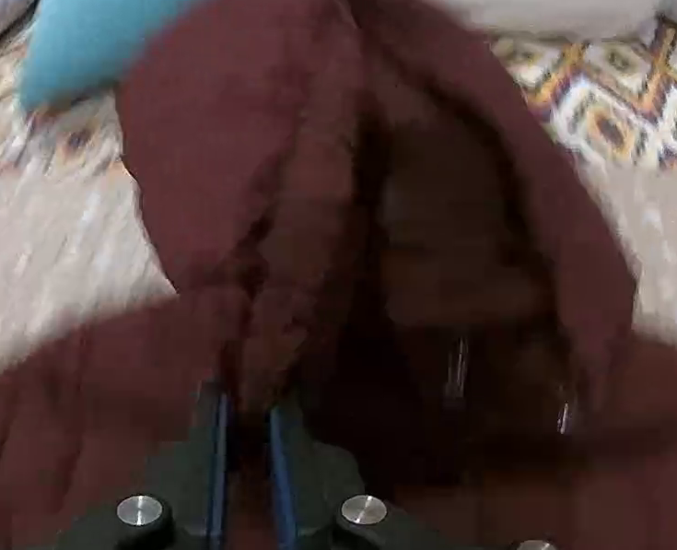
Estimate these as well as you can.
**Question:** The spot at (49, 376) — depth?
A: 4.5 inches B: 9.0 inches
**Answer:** B

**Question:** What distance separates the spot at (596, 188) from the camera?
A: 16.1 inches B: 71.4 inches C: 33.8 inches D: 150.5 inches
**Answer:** A

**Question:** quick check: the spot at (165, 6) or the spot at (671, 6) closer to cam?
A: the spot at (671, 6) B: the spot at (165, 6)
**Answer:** B

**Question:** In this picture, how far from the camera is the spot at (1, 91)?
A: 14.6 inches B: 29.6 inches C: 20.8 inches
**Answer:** C

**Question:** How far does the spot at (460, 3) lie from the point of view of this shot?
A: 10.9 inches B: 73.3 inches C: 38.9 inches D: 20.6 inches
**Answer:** D

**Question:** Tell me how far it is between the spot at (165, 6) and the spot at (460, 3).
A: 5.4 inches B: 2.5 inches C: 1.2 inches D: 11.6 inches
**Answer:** D

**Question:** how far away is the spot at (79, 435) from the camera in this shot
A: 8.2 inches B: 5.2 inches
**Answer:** A

